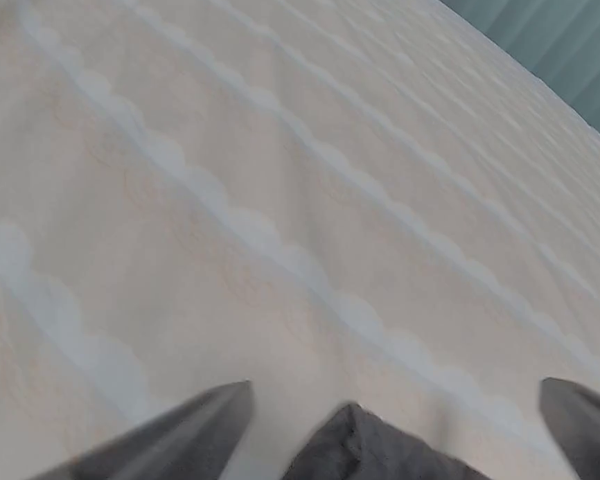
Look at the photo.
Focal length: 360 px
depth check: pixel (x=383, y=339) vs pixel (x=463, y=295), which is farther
pixel (x=463, y=295)
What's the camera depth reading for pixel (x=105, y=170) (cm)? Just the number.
15
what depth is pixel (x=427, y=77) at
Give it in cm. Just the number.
36
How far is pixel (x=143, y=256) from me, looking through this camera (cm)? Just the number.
13
